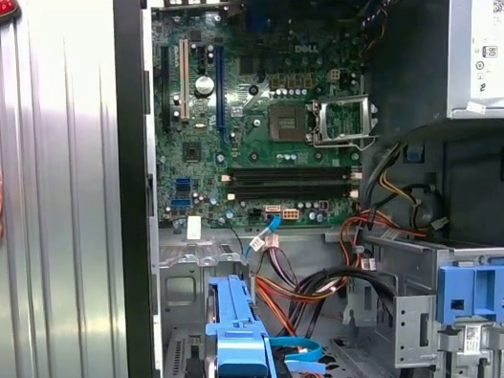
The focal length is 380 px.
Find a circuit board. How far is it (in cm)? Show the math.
Pixel: (239, 163)
Opposite edges: (258, 32), (258, 225)
Span in the image = 225 - 32 = 193 px
Actual span: about 21.9 cm
Distance from the camera = focal length * actual span / span in the image = 380 * 21.9 / 193 = 43.1 cm
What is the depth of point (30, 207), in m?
0.448
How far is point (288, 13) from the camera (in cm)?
38.0
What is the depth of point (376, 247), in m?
0.408
